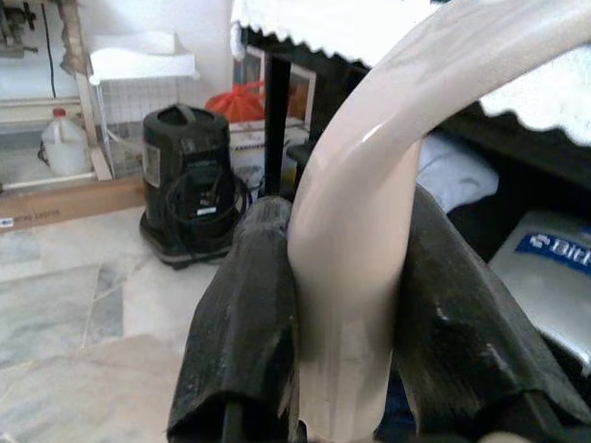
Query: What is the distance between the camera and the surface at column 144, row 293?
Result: 104.0 centimetres
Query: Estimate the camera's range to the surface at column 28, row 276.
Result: 104.6 centimetres
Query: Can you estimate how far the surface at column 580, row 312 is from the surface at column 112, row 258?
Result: 110.3 centimetres
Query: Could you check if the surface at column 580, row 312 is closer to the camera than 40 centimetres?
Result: no
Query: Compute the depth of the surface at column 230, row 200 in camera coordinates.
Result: 107.2 centimetres
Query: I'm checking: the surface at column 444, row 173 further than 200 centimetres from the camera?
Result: no
